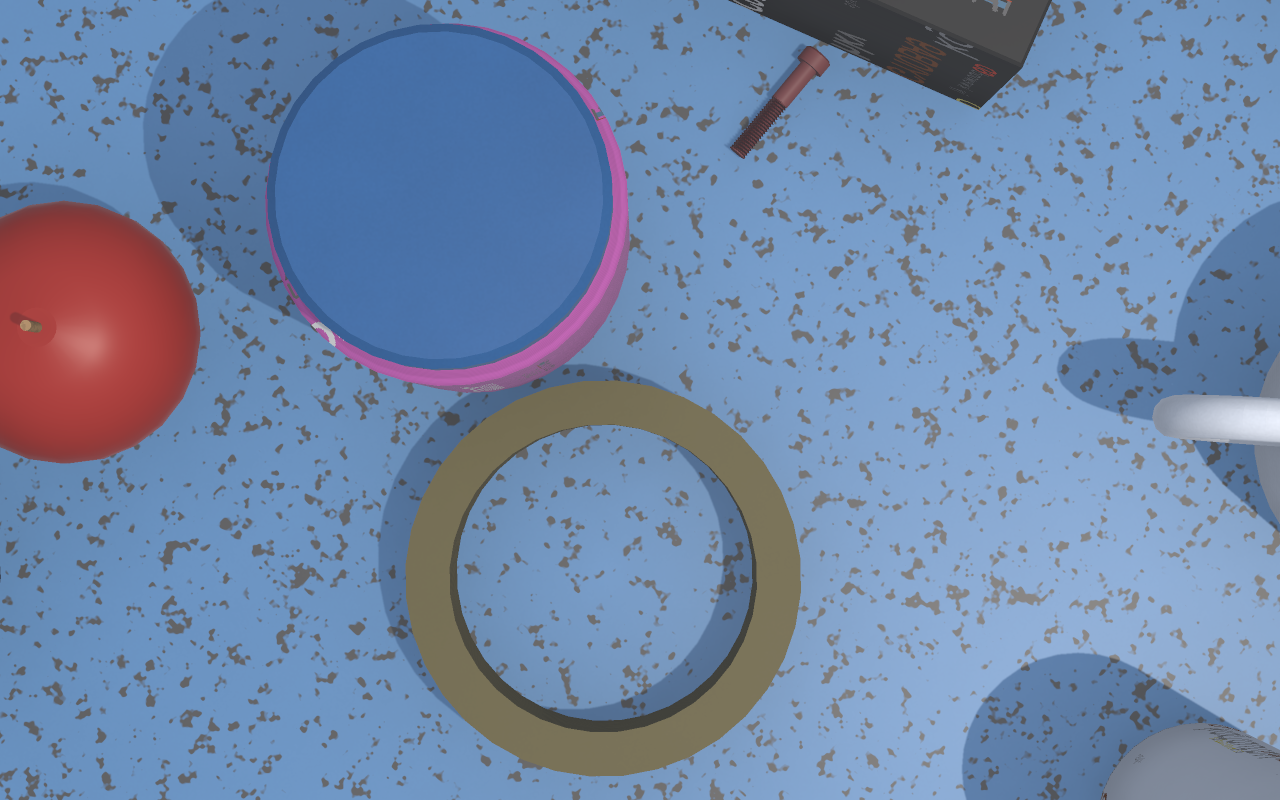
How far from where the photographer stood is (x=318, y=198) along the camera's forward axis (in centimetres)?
50.4

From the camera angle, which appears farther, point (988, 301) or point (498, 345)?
point (988, 301)

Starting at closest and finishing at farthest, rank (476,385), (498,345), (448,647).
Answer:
(498,345), (476,385), (448,647)

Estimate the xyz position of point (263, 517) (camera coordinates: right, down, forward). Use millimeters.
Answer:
(-97, 30, 616)

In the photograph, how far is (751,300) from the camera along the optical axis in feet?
2.024

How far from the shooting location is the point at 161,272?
0.574 meters

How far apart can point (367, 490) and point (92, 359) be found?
0.087m

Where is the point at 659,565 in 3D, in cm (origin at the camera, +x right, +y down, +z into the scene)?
(0.5, 4.3, 61.6)

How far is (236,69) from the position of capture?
0.618 m

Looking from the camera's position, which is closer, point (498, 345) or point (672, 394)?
point (498, 345)

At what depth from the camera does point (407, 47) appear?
1.656 feet

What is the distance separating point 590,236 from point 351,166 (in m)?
0.052

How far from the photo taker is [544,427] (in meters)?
0.592

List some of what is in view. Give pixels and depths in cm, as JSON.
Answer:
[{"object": "jar", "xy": [449, 208], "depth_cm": 50.4}]

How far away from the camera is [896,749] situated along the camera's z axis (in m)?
0.615

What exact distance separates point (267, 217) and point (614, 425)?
0.419 ft

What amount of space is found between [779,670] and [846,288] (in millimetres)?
100

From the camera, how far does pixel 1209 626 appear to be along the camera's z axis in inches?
24.24
